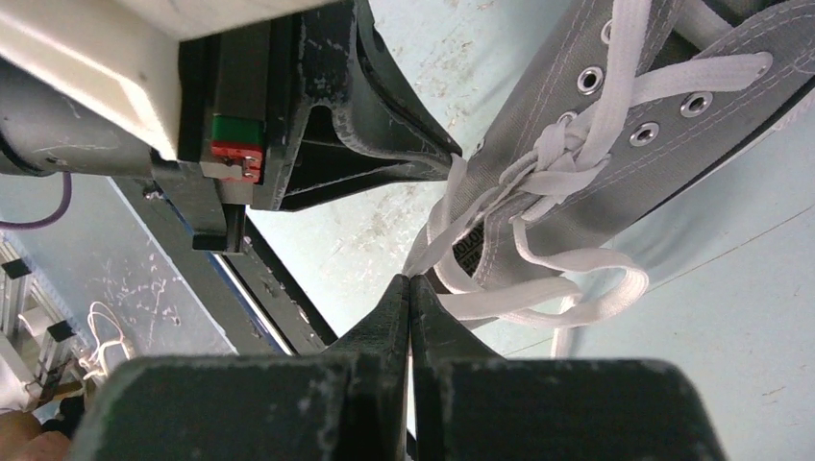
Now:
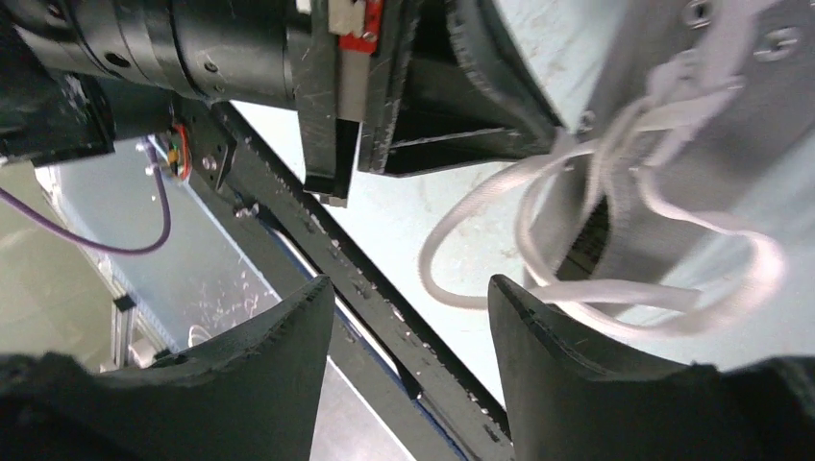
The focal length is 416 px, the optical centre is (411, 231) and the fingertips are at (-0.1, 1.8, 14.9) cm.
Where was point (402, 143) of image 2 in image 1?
[296, 191]
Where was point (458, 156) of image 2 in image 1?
[359, 183]
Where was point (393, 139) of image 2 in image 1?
[286, 192]
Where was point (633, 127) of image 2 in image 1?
[517, 185]
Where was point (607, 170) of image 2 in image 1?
[486, 215]
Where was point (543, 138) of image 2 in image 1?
[439, 168]
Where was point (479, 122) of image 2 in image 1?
[374, 162]
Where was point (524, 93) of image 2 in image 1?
[420, 135]
